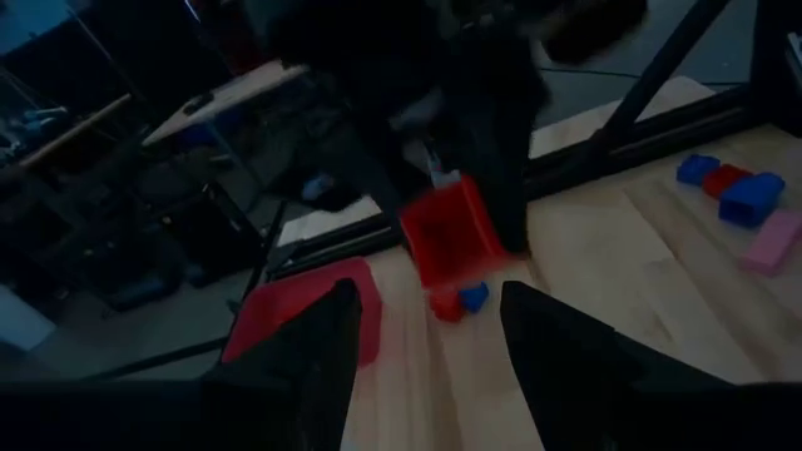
The gap from the gripper tips to the blue block seen at 749,199 is around 44 centimetres.
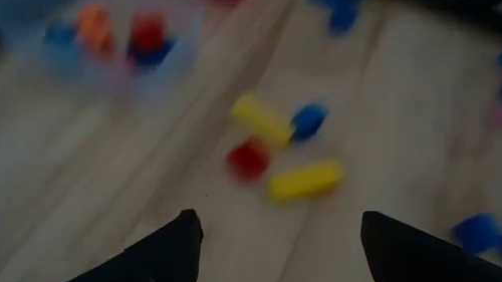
The gap from the gripper tips to the small red block seen at 248,158 is around 21 centimetres.
